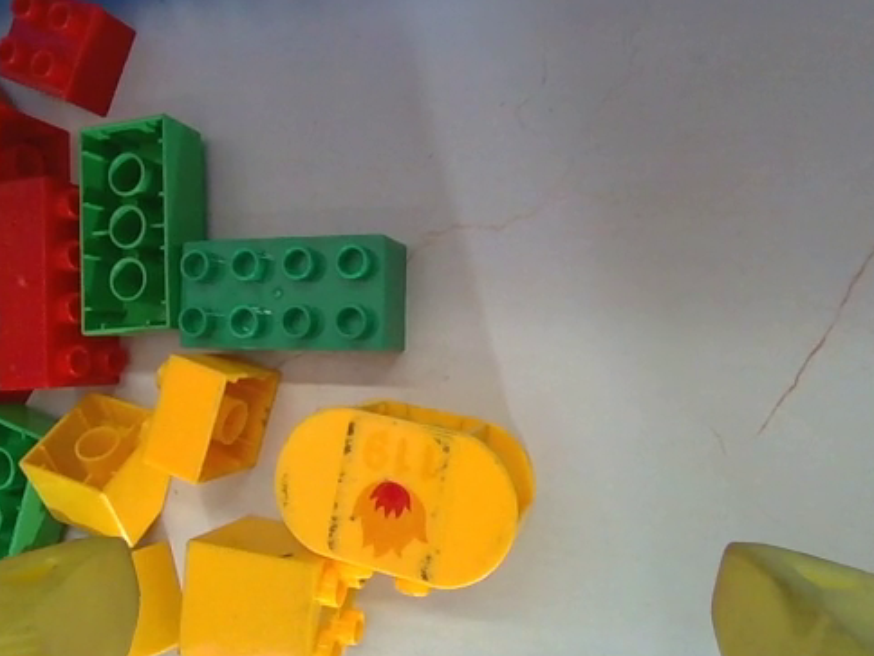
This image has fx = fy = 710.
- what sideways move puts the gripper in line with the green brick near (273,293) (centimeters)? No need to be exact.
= left: 4
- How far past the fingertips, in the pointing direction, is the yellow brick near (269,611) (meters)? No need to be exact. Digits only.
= 0.06
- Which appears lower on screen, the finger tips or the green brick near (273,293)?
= the finger tips
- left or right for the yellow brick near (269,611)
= left
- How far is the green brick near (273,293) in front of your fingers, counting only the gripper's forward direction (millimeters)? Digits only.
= 111
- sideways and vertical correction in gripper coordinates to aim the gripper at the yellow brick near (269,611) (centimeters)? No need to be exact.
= left: 4 and down: 8
